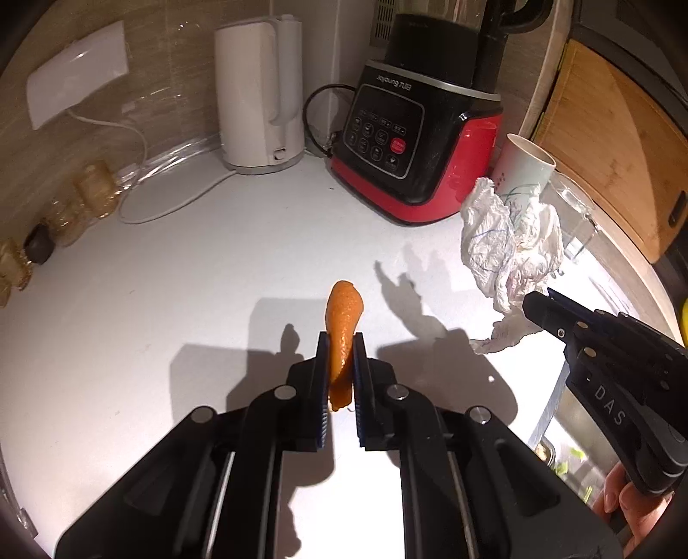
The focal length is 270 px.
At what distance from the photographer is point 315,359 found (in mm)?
98

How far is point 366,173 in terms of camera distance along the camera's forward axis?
0.330 metres

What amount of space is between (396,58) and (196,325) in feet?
1.249

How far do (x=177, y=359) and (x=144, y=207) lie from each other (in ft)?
0.946

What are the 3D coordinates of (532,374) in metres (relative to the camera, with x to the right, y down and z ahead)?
(0.215, 0.105, 0.223)

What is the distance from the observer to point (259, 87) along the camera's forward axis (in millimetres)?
280

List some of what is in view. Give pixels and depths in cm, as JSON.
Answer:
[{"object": "limp orange peel", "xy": [341, 313], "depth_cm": 11.7}, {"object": "white bench", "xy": [171, 301], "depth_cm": 24.7}]

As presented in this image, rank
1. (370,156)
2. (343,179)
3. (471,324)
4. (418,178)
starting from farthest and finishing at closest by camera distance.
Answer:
(343,179), (370,156), (418,178), (471,324)

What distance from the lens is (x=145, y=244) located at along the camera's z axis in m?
0.293

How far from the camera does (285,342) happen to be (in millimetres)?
234

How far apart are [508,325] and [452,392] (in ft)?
0.328

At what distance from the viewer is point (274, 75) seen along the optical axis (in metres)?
0.270

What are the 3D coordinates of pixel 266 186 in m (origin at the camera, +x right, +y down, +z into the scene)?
(-0.110, -0.141, 0.373)

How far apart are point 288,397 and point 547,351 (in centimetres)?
31.8

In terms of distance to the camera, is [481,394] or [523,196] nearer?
[481,394]

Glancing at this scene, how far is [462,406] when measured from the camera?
8.08 inches

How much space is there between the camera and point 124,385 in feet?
0.606

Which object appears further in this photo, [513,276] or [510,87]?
[510,87]
